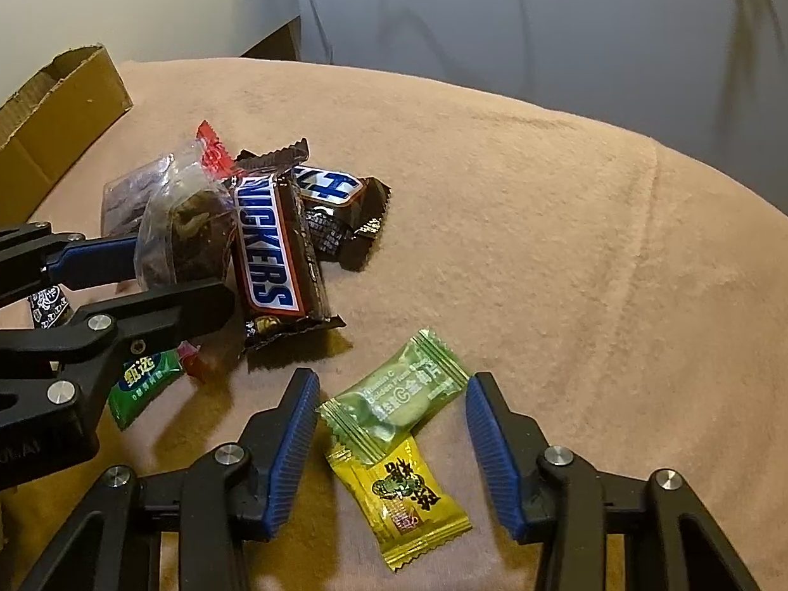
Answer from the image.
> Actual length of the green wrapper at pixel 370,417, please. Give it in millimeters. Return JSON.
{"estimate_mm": 47}
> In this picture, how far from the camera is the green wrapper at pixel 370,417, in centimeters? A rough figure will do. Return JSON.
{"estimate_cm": 12}
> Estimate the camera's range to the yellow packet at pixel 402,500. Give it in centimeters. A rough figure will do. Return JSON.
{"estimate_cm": 10}
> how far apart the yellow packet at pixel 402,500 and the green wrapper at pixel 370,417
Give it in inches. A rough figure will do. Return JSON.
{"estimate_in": 1}
